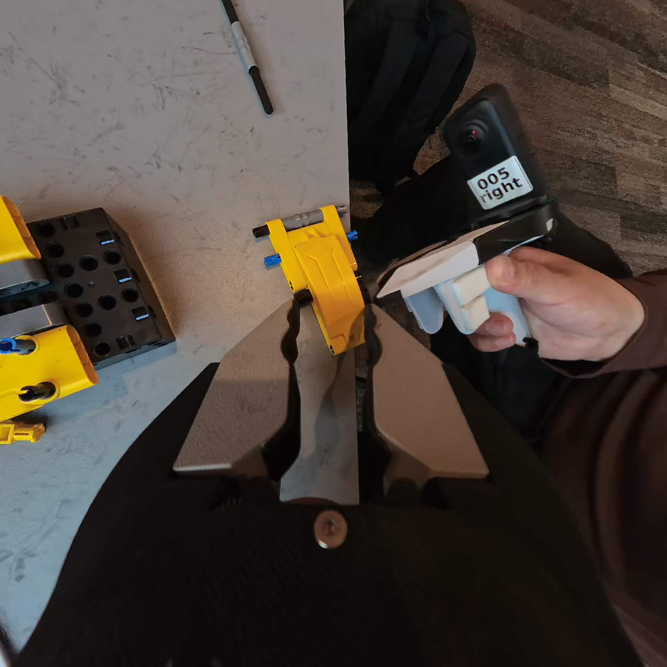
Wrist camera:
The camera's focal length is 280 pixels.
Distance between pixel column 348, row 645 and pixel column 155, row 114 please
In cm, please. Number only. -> 20.5
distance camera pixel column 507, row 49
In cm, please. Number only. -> 116.8
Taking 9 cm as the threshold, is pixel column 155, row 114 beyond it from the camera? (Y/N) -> Y
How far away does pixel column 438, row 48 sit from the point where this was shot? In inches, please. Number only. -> 21.0
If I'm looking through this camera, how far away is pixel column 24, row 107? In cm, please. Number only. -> 12.4
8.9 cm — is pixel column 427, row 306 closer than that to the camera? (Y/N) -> N
